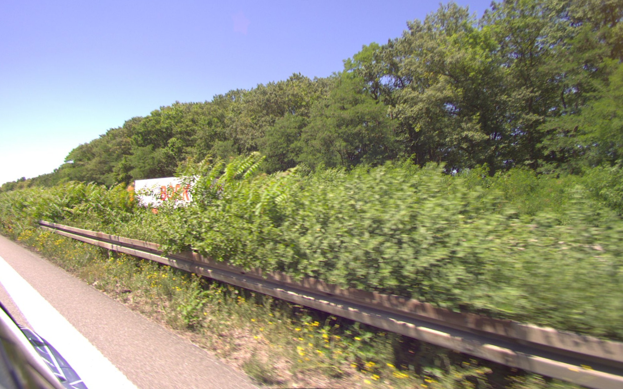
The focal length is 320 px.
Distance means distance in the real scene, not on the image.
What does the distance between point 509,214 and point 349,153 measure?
1710 inches

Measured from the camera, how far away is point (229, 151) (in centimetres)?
5440

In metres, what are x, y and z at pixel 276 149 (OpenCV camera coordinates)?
(-4.52, -6.31, 48.24)

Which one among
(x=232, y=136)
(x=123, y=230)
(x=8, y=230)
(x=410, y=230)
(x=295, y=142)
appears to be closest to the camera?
(x=410, y=230)

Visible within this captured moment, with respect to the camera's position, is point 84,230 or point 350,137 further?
point 350,137

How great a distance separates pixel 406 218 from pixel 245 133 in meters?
53.2

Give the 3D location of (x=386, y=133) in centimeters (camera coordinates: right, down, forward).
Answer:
(957, -701, 3861)

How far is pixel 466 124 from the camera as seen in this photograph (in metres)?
31.8

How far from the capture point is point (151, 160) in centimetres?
6709

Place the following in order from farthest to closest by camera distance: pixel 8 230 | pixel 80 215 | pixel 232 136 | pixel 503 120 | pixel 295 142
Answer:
pixel 232 136 > pixel 295 142 > pixel 503 120 > pixel 8 230 > pixel 80 215

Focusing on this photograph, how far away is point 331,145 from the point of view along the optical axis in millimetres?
39444

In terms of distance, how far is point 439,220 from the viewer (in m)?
2.38

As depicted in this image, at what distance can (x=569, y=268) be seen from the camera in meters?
1.97

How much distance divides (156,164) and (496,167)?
199 feet

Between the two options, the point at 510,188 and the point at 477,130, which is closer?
the point at 510,188

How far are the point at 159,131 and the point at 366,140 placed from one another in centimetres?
5432

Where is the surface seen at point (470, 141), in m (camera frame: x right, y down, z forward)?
(17.86, -5.46, 35.24)

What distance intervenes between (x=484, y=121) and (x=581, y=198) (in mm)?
38228

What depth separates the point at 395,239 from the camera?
107 inches

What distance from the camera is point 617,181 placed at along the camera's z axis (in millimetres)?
18687

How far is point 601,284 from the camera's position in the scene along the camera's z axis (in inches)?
71.4

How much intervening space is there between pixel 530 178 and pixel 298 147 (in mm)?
26719

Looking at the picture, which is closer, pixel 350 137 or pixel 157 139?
pixel 350 137
